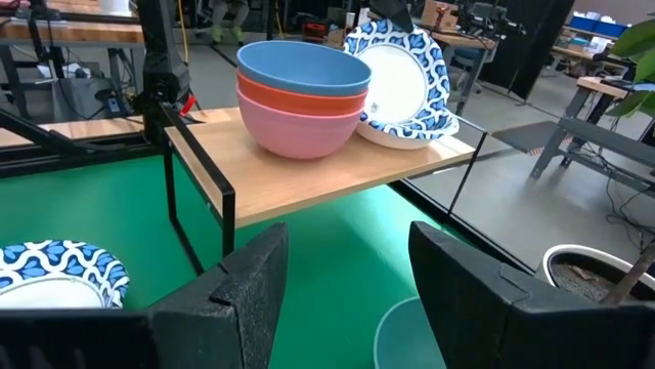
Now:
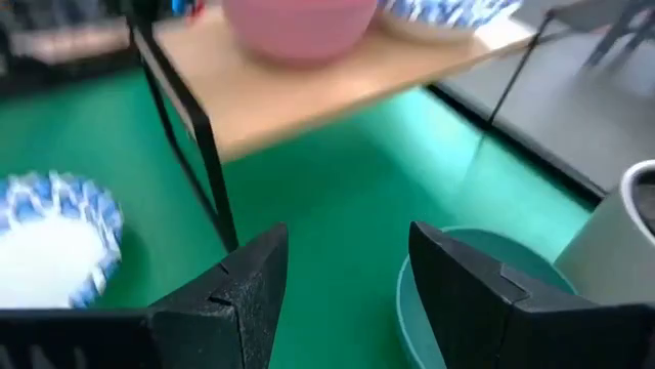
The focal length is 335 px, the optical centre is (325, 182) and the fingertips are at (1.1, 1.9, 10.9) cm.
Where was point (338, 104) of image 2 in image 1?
[329, 190]
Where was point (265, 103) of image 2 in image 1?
[271, 185]
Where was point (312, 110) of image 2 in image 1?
[309, 193]
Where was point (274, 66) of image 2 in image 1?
[276, 159]
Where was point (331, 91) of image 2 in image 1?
[322, 180]
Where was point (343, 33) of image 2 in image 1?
[332, 138]
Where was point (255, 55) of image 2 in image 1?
[261, 149]
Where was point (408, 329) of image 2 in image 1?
out of view
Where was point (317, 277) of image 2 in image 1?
[300, 343]
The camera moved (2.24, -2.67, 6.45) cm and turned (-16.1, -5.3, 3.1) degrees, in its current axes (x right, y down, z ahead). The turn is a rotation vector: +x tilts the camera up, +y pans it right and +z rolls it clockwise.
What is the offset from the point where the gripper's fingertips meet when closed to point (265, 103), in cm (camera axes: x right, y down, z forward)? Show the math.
Match in image 1: (271, 185)
Lens distortion: small
Corrected for the turn = (271, 185) rotated by (16.1, 5.3, -3.1) degrees = (299, 91)
Parallax in x = 299 - 265 = 34 px
Pixels from centre = 299 - 325 = -26 px
Depth = (focal length × move right - pixels from centre × move ahead) / parallax = (335 × 2.24 - (-26) × 6.45) / 34 = (750.4 - (-167.7)) / 34 = 918.1 / 34 = 27.0 cm
Right of the camera = (x - centre x) × depth / focal length = (265 - 325) × 27.0 / 335 = -4.8 cm
Down from the camera = (y - centre y) × depth / focal length = (103 - 182) × 27.0 / 335 = -6.4 cm
Offset = (right, down, depth) - fingertips = (-4.8, -6.4, 27.0) - (1.1, 1.9, 10.9) = (-5.9, -8.3, 16.1) cm
Between the fingers? no
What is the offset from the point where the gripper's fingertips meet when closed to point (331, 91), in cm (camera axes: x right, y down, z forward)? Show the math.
Match in image 1: (322, 180)
Lens distortion: small
Corrected for the turn = (322, 180) rotated by (16.1, 5.3, -3.1) degrees = (351, 82)
Parallax in x = 351 - 331 = 20 px
Pixels from centre = 351 - 325 = 26 px
Depth = (focal length × move right - pixels from centre × move ahead) / parallax = (335 × 2.24 - 26 × 6.45) / 20 = (750.4 - 167.7) / 20 = 582.7 / 20 = 29.1 cm
Right of the camera = (x - centre x) × depth / focal length = (331 - 325) × 29.1 / 335 = 0.5 cm
Down from the camera = (y - centre y) × depth / focal length = (91 - 182) × 29.1 / 335 = -7.9 cm
Offset = (right, down, depth) - fingertips = (0.5, -7.9, 29.1) - (1.1, 1.9, 10.9) = (-0.6, -9.8, 18.2) cm
Between the fingers? no
